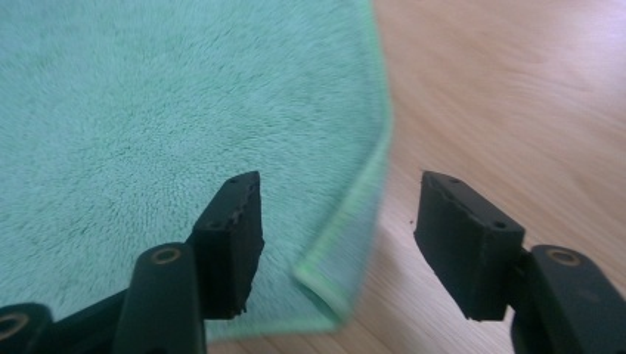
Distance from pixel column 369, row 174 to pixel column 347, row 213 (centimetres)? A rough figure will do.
Approximately 2 cm

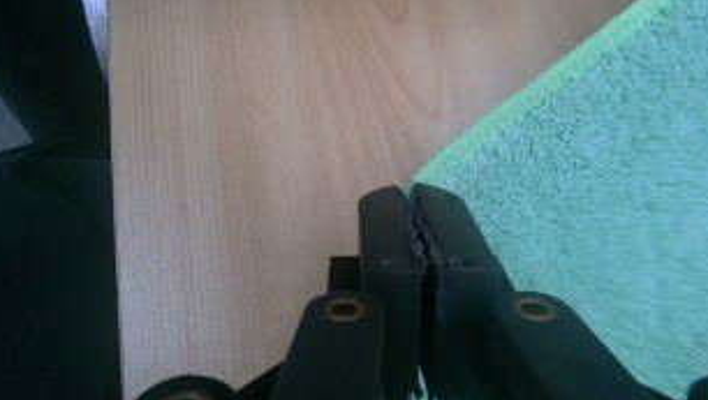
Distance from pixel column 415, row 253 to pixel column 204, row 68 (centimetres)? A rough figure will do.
Approximately 12 cm

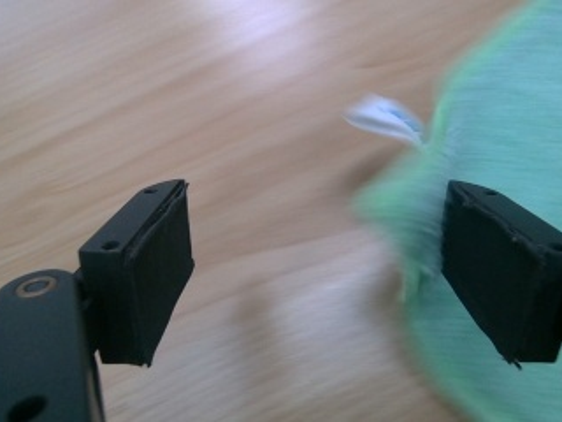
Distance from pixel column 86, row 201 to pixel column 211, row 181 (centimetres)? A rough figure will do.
Approximately 5 cm

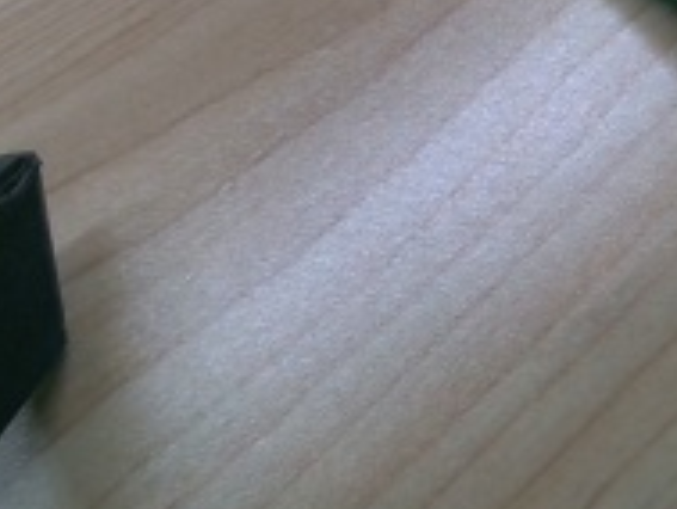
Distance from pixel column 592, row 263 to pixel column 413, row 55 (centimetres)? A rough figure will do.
Approximately 4 cm

